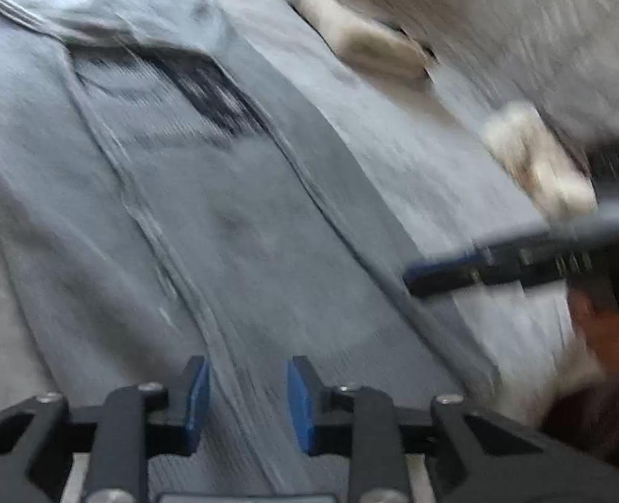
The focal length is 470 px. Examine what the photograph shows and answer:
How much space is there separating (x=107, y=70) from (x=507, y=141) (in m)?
0.611

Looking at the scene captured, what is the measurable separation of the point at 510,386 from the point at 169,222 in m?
0.254

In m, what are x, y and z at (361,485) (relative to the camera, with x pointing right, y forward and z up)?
(0.009, 0.065, -0.035)

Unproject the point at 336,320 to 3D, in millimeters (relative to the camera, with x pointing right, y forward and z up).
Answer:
(15, 241, -36)

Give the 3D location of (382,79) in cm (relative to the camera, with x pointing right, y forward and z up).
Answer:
(10.9, 63.1, 24.3)

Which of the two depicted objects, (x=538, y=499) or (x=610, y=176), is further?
(x=610, y=176)

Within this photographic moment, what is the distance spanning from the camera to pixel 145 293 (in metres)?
0.178

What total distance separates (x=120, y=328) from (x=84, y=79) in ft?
0.598

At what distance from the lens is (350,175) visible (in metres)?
0.352

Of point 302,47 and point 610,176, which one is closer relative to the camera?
point 610,176

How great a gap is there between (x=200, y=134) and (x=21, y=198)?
0.137 m

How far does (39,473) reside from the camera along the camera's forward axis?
0.201 ft

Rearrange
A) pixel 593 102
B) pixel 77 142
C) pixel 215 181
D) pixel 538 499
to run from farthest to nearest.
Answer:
pixel 593 102, pixel 215 181, pixel 77 142, pixel 538 499

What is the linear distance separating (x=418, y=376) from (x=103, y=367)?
168 mm

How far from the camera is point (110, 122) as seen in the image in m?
0.243

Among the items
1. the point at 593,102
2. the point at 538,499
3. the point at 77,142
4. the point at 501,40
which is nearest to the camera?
the point at 538,499

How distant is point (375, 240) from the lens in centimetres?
31.1

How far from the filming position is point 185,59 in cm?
34.1

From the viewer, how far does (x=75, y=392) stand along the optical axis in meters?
0.137

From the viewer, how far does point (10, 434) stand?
0.235 ft

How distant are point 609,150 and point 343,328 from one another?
22.0cm

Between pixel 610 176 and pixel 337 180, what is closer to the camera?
pixel 610 176

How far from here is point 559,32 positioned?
0.805 m
